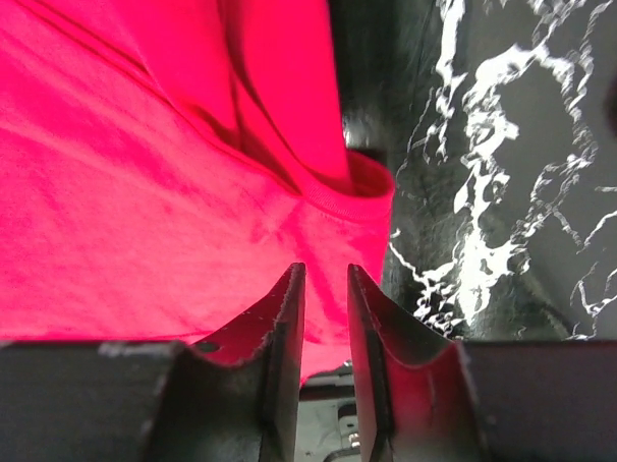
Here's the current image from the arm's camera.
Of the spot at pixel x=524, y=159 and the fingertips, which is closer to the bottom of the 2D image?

The fingertips.

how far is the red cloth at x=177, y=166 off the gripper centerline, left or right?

Left 70 mm.

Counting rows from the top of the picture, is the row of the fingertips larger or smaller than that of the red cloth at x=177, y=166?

Larger.

